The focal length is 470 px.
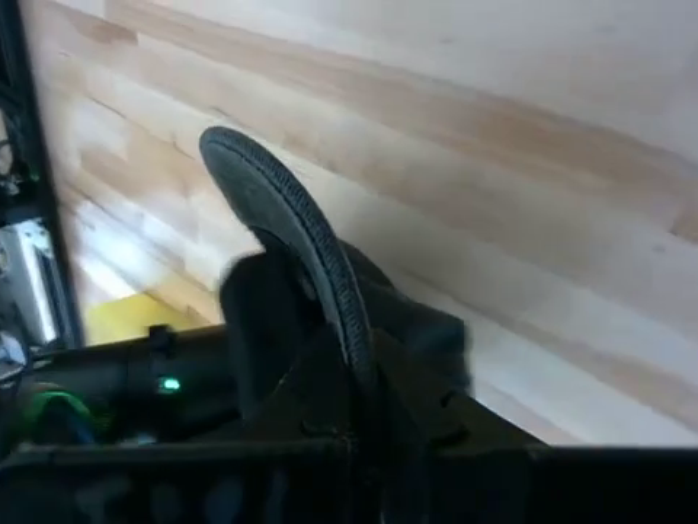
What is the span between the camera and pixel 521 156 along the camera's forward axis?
0.245 metres

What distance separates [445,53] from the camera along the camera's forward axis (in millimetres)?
247

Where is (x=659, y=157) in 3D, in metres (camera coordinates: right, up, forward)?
(0.133, 0.045, 0.211)

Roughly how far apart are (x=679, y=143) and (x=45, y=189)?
67.6 centimetres

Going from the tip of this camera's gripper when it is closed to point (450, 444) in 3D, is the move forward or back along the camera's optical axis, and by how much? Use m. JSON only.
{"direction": "back", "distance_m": 0.050}

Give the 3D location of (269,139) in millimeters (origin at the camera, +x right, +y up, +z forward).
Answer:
(-59, 90, 341)

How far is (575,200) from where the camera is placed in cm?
23.8

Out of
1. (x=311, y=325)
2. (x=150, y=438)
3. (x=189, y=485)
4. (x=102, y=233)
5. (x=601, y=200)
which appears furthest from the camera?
(x=102, y=233)

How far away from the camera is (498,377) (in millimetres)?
301

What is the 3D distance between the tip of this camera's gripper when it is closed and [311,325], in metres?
0.042

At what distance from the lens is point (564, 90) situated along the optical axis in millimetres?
223

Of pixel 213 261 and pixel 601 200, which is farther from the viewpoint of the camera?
pixel 213 261

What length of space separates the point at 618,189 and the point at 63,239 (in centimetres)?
68.1

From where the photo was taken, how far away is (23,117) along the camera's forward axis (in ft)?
1.772

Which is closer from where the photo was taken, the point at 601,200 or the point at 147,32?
the point at 601,200

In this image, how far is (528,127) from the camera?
0.238 m

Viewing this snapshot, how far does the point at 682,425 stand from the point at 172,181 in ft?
1.366

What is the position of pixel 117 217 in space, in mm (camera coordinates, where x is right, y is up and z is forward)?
(-269, 51, 527)

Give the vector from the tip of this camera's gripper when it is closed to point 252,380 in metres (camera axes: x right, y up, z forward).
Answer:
(-0.032, -0.016, 0.032)

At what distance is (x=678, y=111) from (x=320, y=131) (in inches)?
7.53

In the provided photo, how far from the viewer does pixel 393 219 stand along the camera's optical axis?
0.304m

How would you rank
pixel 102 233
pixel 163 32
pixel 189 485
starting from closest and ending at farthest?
pixel 189 485, pixel 163 32, pixel 102 233

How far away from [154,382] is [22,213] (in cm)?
55.0

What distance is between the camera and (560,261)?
252 mm

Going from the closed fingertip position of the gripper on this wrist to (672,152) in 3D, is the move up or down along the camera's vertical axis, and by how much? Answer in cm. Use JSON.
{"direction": "up", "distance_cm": 6.7}

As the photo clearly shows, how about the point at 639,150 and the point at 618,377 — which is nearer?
the point at 639,150

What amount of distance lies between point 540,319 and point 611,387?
5.0 centimetres
